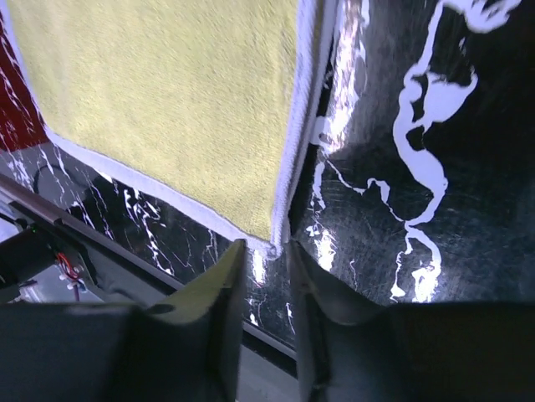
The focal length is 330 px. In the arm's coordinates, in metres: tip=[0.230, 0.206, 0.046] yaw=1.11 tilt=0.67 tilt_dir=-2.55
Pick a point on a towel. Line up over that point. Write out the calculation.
Towel: pixel (186, 100)
Where the gripper would land: (307, 209)
Gap right in the image ≈ -0.070 m
Gap up in the image ≈ 0.051 m
Image right, in the arm's axes = (cos(yaw), sin(yaw)) = (cos(1.11), sin(1.11)) = (0.445, 0.896)
Image up, in the arm's axes = (-sin(yaw), cos(yaw)) = (-0.896, 0.445)
Move = gap right · image right + gap up · image up = -0.070 · (0.445, 0.896) + 0.051 · (-0.896, 0.445) = (-0.077, -0.040) m
Target = tip + move = (0.230, 0.206) + (-0.077, -0.040) = (0.153, 0.166) m
Distance to move = √((-0.077)² + (-0.040)²) = 0.087 m
Lined up to begin with (within 0.02 m)? 0.087 ≥ 0.02, so no
